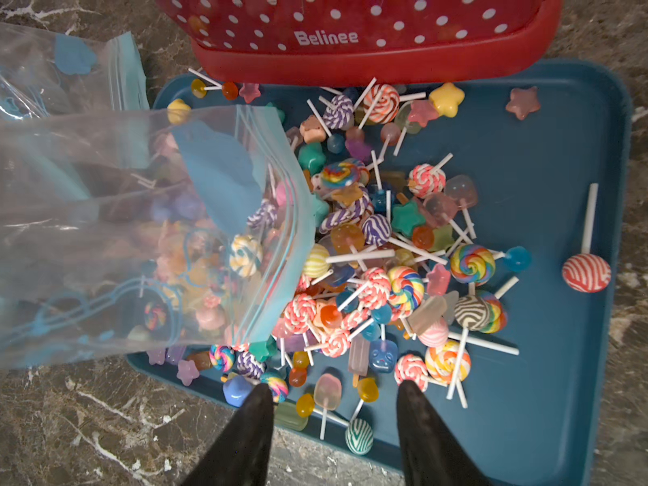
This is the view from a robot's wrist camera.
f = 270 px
Q1. The toaster near <368, 26>: how far above or below the gripper axis, as the wrist camera sees it? Reply in plain English.
A1. Looking through the wrist camera, the vertical separation between the gripper's forward line and the toaster near <368, 26> is 0.123 m up.

Q2. In which direction and by how much should the end effector translate sideways to align with the spare bag near <30, 71>? Reply in plain English.
A2. Compared with the fingertips, the spare bag near <30, 71> sits off to the side by 0.254 m left.

Q3. Under 0.12 m from my fingertips to the tray near <557, 146>? True or false?
A3. false

Q4. how far in front of the tool tip is the toaster near <368, 26>, along the approach
Reply in plain English.
A4. Projected onto the approach axis, the distance from the fingertips to the toaster near <368, 26> comes to 0.138 m.

